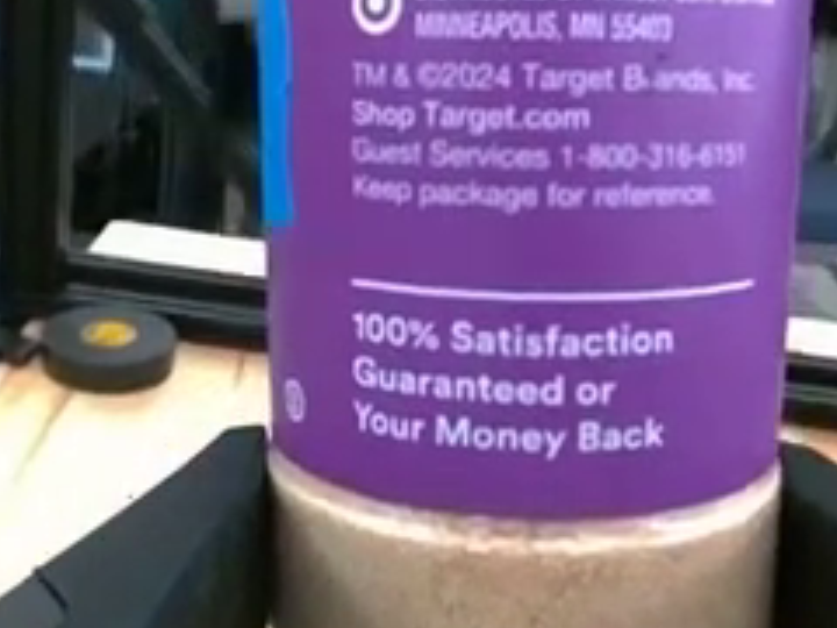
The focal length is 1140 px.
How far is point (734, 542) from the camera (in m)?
0.09
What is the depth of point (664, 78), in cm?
8.1
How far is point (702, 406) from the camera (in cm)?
8.8
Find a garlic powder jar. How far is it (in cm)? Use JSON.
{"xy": [535, 186], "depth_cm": 8.1}
